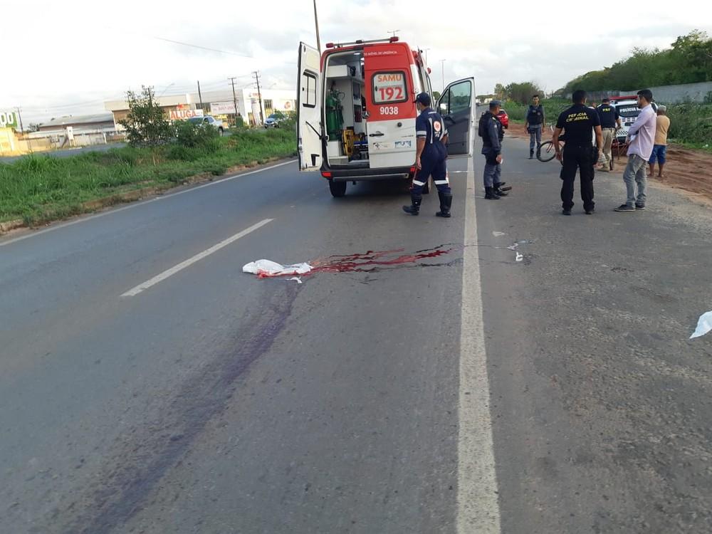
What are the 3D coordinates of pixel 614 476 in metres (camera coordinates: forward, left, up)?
(2.60, -1.16, -0.95)

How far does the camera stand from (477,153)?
21.3m

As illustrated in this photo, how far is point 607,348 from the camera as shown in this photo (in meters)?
3.93

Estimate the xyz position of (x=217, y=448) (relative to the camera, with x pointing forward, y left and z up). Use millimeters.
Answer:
(3012, 723, -950)

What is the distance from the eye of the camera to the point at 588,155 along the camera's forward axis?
8.21 m

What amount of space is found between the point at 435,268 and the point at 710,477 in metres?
3.70

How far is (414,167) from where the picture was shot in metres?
10.2

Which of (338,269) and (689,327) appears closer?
(689,327)

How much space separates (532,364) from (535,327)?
66 centimetres

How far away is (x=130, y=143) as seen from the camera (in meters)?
23.0

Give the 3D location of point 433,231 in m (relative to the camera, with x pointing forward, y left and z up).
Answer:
(7.96, -1.07, 0.50)

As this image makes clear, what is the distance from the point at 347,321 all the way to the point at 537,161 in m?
14.1

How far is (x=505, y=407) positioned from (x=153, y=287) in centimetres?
413

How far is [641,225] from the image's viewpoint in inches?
305

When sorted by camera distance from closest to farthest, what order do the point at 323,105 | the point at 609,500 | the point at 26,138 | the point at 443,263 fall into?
the point at 609,500 < the point at 443,263 < the point at 323,105 < the point at 26,138

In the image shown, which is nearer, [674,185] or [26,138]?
[674,185]

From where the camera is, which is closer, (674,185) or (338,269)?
(338,269)

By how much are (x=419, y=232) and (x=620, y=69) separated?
60.2 metres

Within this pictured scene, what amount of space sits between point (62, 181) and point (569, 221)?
546 inches

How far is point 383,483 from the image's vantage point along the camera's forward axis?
2648 mm

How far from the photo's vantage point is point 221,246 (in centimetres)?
777

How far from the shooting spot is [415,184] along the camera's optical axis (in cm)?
905

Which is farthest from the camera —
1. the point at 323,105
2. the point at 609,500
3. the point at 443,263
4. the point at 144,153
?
the point at 144,153
